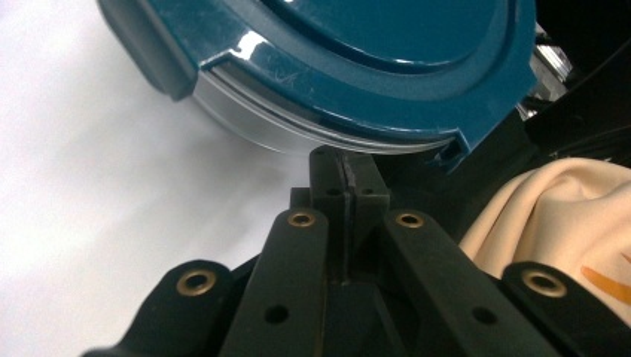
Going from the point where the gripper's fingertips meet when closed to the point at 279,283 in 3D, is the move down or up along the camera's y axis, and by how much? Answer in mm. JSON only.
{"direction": "down", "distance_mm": 24}

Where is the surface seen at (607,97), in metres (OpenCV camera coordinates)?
(0.354, -0.099, 0.388)

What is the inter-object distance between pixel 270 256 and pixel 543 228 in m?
0.264

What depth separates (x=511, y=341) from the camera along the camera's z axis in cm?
4.6

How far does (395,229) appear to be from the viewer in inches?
2.92

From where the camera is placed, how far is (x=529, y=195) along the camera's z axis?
27.8 cm

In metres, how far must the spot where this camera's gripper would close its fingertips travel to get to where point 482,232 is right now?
0.218

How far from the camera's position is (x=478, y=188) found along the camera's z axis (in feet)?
0.995

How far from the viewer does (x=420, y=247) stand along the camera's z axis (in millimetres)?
68

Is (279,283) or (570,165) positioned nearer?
(279,283)

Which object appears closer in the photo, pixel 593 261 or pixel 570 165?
pixel 593 261

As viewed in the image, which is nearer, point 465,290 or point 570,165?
point 465,290

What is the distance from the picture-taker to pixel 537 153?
0.377 metres

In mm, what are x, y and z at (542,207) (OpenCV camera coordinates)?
(187, 24, 264)

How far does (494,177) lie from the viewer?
0.318m

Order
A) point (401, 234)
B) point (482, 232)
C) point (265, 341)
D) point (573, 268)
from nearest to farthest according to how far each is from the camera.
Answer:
point (265, 341), point (401, 234), point (573, 268), point (482, 232)

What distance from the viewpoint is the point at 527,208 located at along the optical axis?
27.1cm

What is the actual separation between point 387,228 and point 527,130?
0.508m

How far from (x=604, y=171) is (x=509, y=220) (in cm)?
12.5

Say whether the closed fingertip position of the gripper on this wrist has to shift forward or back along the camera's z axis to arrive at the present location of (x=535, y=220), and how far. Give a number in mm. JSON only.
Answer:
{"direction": "forward", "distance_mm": 155}

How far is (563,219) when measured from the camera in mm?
244

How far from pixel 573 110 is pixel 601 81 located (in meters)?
0.046

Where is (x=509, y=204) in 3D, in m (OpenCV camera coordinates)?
(0.168, 0.022, 0.279)

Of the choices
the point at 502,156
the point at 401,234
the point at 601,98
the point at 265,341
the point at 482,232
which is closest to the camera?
the point at 265,341

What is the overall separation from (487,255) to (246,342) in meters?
0.262

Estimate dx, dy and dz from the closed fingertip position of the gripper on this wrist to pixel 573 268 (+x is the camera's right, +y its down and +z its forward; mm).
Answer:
(180, 69, 122)

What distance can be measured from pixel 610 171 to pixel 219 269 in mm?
383
